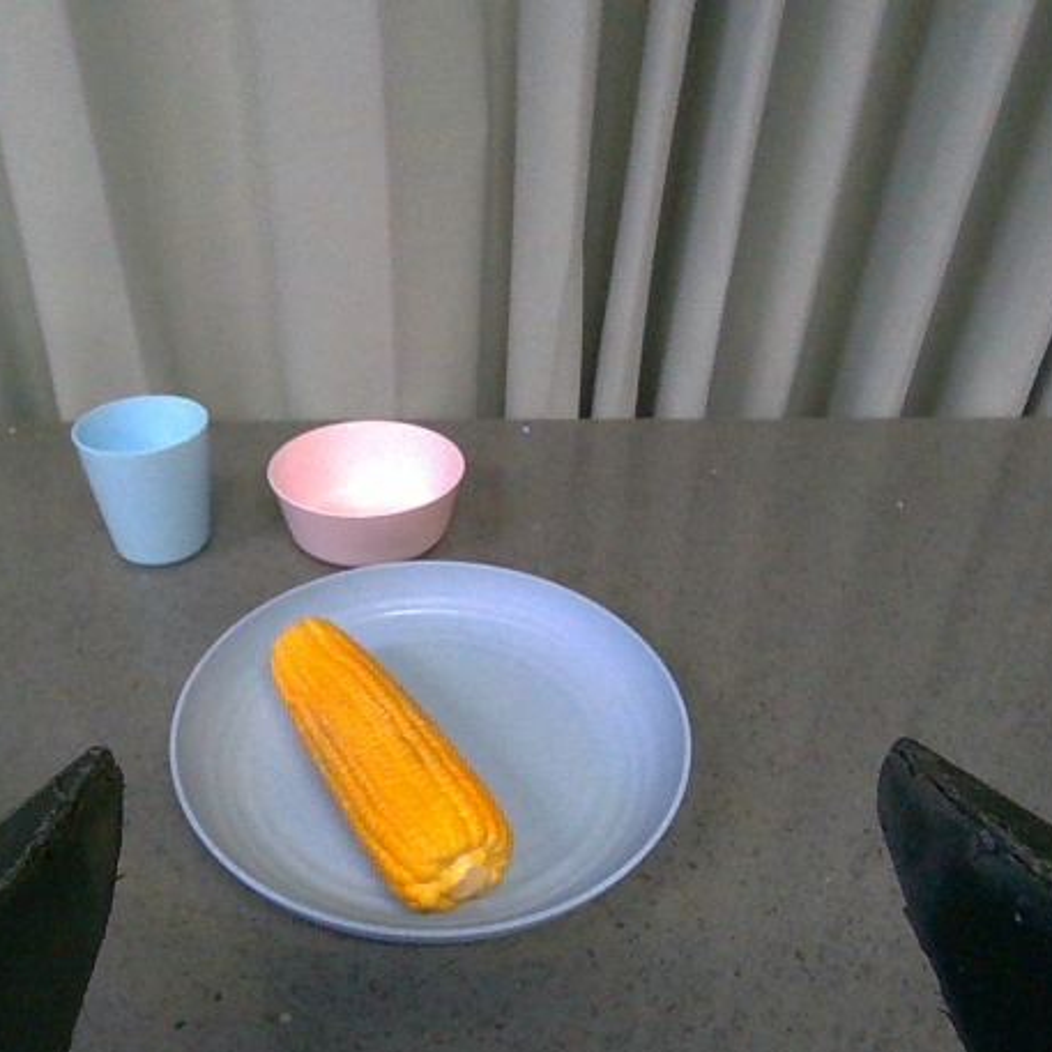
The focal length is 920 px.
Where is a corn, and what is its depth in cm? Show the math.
Pixel: (387, 756)
Opposite edges: (335, 795), (435, 726)
Apparent span = √((435 - 335)² + (795 - 726)²) = 121 px
Real span ≈ 4.8 cm
Distance = focal length · real span / apparent span = 920 · 4.8 / 121 = 36.5 cm
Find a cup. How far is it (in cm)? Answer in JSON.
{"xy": [141, 477], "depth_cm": 51.2}
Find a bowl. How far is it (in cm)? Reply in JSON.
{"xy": [364, 484], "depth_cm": 61.3}
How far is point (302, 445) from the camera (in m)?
0.596
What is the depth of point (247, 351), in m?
0.723
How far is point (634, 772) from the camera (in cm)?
39.6
